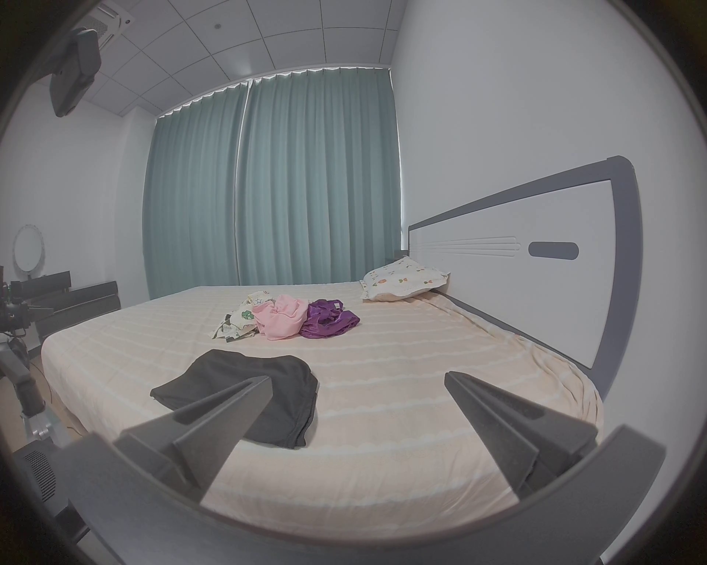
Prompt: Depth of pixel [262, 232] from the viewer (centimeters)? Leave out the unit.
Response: 181.8

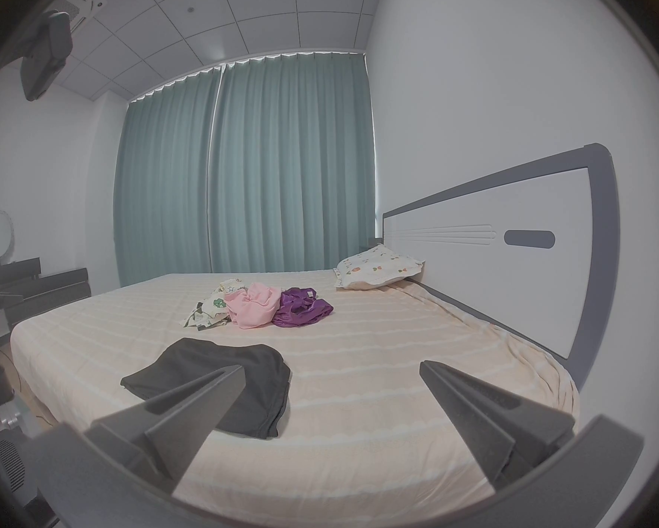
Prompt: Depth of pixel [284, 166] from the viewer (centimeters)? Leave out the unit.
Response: 177.3

